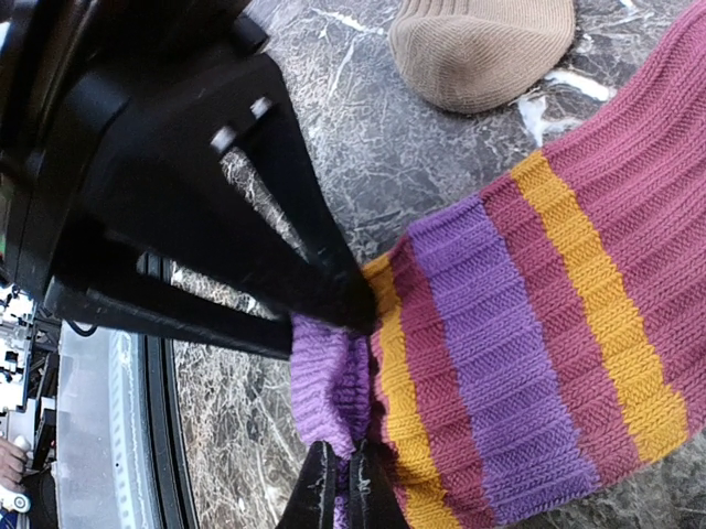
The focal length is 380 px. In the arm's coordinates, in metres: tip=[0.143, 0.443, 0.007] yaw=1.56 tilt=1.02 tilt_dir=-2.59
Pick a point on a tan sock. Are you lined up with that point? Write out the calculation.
Tan sock: at (469, 55)
Going straight down, the gripper lands at: (343, 457)
Gap right in the picture ~ 0.053 m
Gap up in the picture ~ 0.108 m
Picture right, in the arm's axes = (cos(yaw), sin(yaw)) = (cos(1.56), sin(1.56)) = (0.011, 1.000)
Picture up, in the arm's axes = (-sin(yaw), cos(yaw)) = (-1.000, 0.011)
Move = gap right * picture right + gap up * picture up = 0.053 * (0.011, 1.000) + 0.108 * (-1.000, 0.011) = (-0.107, 0.054) m
Target = tip + move = (0.143, 0.443) + (-0.107, 0.054) = (0.036, 0.497) m
Distance to move = sqrt((-0.107)**2 + 0.054**2) = 0.120 m
Lined up (within 0.02 m)? 0.120 >= 0.02, so no
